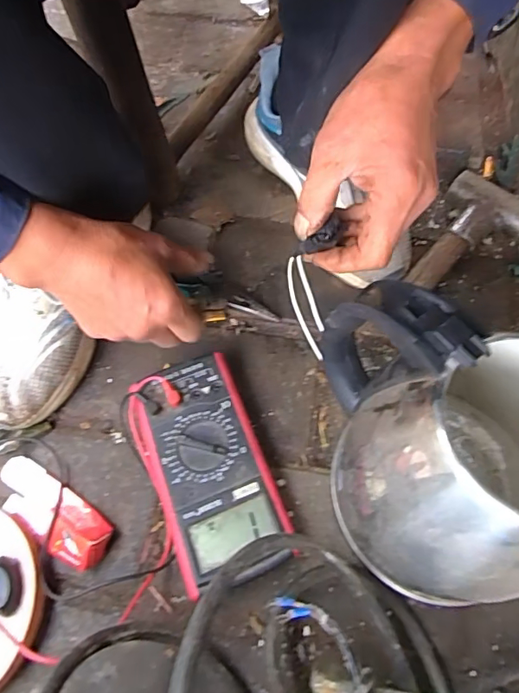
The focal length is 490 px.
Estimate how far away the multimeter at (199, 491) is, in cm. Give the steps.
Edge pixels: (167, 368), (237, 552)
True size ≈ 16.2 cm
Apparent size = √((237 - 167)² + (552 - 368)²) = 197 px
Depth = focal length · true size / apparent size = 490 · 16.2 / 197 = 40.3 cm
